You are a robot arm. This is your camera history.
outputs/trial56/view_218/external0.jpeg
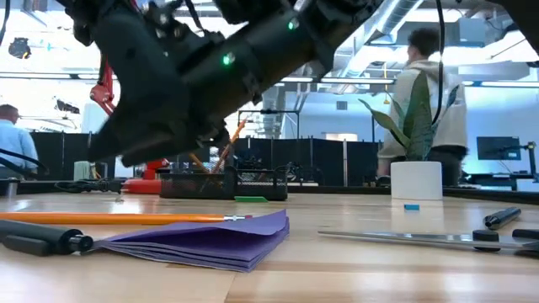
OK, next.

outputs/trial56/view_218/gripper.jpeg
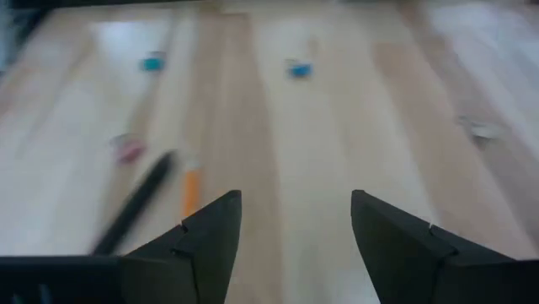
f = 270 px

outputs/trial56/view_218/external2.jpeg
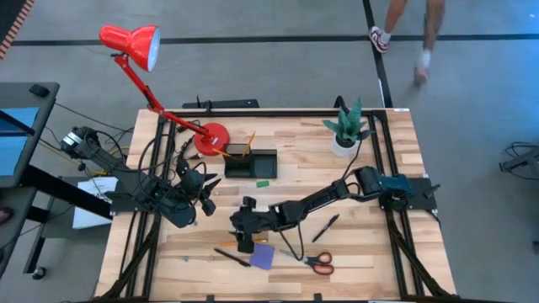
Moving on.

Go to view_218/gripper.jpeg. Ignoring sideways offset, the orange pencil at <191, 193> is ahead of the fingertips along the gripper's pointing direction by 5.0 centimeters.
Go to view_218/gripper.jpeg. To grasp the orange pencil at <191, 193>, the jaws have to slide left.
